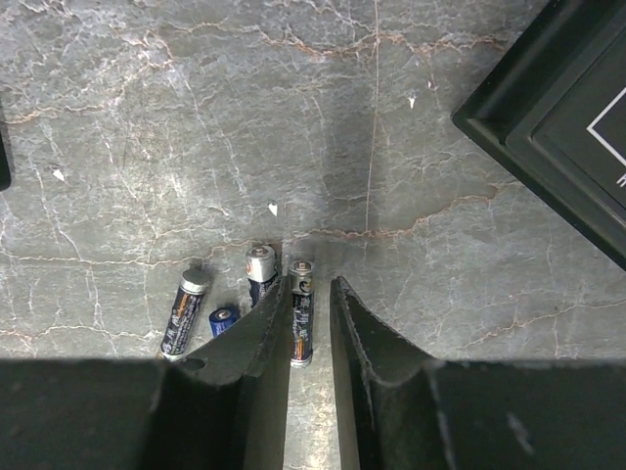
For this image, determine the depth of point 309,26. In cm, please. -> approx. 12.5 cm
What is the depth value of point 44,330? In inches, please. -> approx. 6.5 in
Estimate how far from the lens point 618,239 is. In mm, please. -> approx. 114 mm
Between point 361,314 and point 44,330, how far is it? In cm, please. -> approx. 13.2 cm
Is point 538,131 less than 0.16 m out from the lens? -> yep
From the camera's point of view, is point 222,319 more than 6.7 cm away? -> yep
